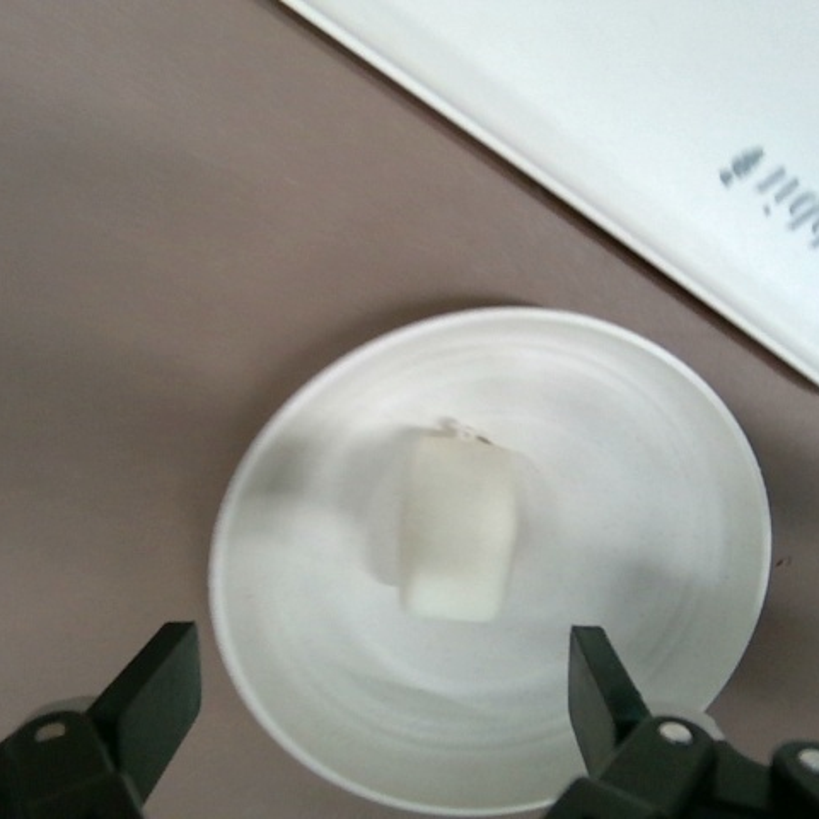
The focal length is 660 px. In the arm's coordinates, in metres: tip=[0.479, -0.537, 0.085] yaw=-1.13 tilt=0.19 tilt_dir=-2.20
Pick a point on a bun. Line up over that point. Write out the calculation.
Bun: at (458, 543)
Spot straight below the gripper: (375, 523)
Offset right in the picture ≈ 0.028 m
Offset up in the picture ≈ 0.001 m
Picture right, in the arm's axes = (cos(yaw), sin(yaw)) = (cos(-1.13), sin(-1.13)) = (0.427, -0.904)
Picture up, in the arm's axes = (-sin(yaw), cos(yaw)) = (0.904, 0.427)
Move = offset right · picture right + offset up · picture up = 0.028 · (0.427, -0.904) + 0.001 · (0.904, 0.427) = (0.013, -0.025) m
New position = tip + move = (0.479, -0.537) + (0.013, -0.025) = (0.492, -0.562) m
Distance to move = √(0.013² + (-0.025)²) = 0.028 m
Lined up already (within 0.02 m)? 0.028 ≥ 0.02, so no
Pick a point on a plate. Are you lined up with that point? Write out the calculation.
Plate: at (642, 514)
Spot straight below the gripper: (375, 523)
Offset right in the picture ≈ 0.103 m
Offset up in the picture ≈ -0.001 m
Picture right, in the arm's axes = (cos(yaw), sin(yaw)) = (cos(-1.13), sin(-1.13)) = (0.427, -0.904)
Picture up, in the arm's axes = (-sin(yaw), cos(yaw)) = (0.904, 0.427)
Move = offset right · picture right + offset up · picture up = 0.103 · (0.427, -0.904) + (-0.001) · (0.904, 0.427) = (0.043, -0.094) m
New position = tip + move = (0.479, -0.537) + (0.043, -0.094) = (0.522, -0.631) m
Distance to move = √(0.043² + (-0.094)²) = 0.103 m
Lined up (within 0.02 m)? 0.103 ≥ 0.02, so no
